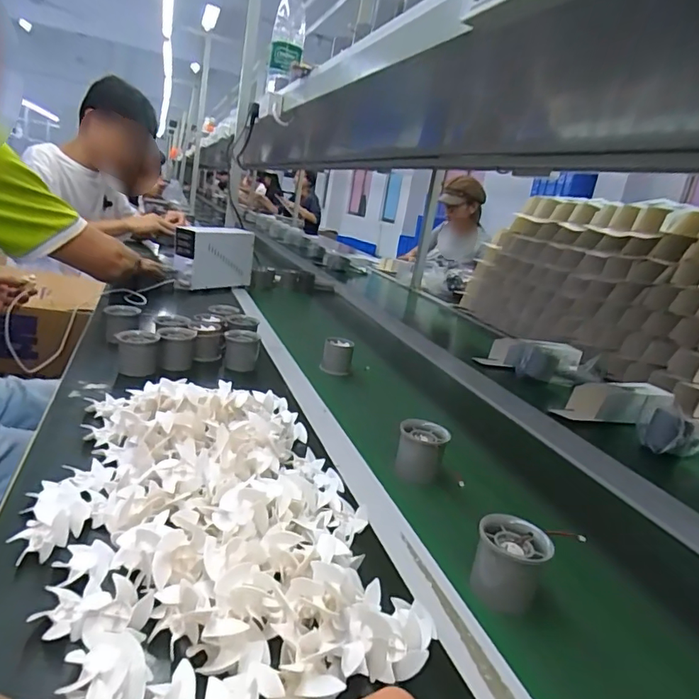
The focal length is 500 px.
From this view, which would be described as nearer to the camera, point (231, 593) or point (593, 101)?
point (231, 593)

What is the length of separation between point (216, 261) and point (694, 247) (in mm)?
1071

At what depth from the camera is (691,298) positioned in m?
1.000

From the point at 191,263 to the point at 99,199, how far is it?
0.727 meters

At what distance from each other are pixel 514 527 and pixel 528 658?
9.4 centimetres

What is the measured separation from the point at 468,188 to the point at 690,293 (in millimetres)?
1485

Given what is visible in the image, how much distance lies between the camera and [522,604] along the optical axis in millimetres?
388

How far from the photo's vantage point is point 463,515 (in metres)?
0.546

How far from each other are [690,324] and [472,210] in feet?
4.815

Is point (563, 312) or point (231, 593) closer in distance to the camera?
point (231, 593)

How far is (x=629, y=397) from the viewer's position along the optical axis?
838 millimetres

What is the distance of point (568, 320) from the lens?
124.5 centimetres

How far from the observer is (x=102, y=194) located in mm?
1693

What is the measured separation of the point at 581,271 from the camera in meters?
1.192

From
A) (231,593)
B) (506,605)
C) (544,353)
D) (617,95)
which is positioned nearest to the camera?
(231,593)

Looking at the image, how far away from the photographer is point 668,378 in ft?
3.325

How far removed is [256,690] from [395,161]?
6.360ft

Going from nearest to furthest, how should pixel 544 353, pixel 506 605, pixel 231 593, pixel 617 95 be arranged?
pixel 231 593
pixel 506 605
pixel 544 353
pixel 617 95

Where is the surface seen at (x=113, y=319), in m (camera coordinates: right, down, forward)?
(-0.385, -0.049, 0.821)

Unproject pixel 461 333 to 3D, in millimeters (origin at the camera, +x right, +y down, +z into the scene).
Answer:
(360, -51, 1627)

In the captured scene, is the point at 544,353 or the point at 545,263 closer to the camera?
the point at 544,353

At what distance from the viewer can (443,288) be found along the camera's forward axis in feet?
6.176

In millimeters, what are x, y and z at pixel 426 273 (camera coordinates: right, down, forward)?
(300, -297, 1964)
